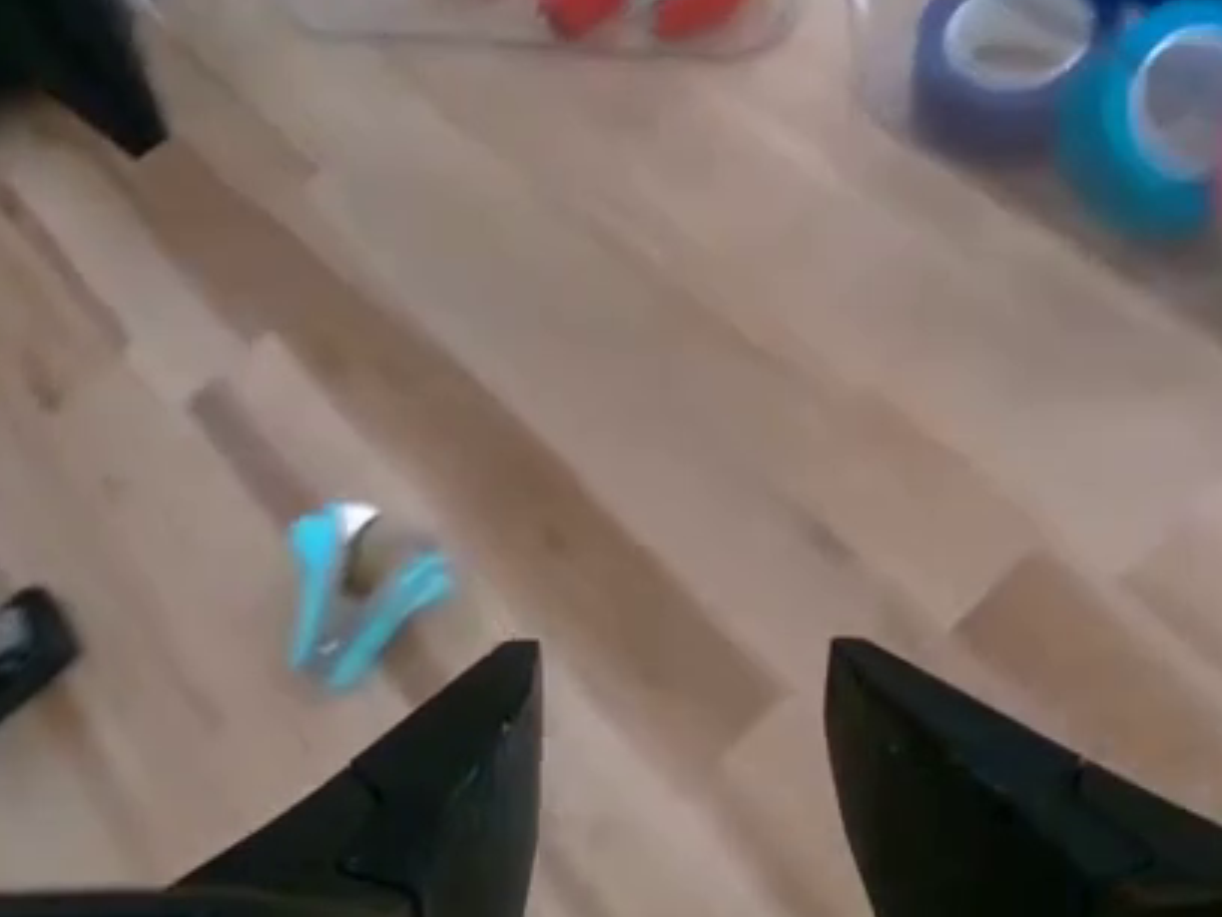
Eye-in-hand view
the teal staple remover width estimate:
2 inches
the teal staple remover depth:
13 inches
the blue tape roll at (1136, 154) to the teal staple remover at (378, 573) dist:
10 inches
